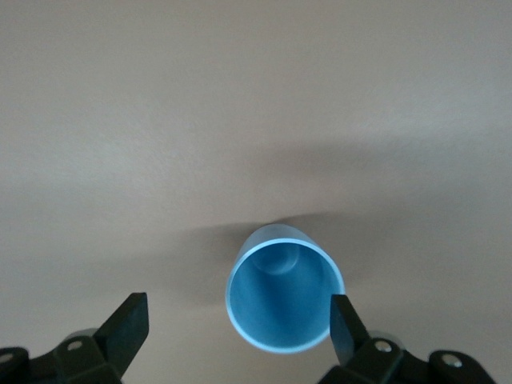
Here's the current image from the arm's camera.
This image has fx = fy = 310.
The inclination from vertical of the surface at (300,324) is 9 degrees.
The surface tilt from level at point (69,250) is 0 degrees.
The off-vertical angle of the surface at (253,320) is 4 degrees.
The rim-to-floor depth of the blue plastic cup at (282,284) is 100 millimeters.
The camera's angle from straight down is 6 degrees.
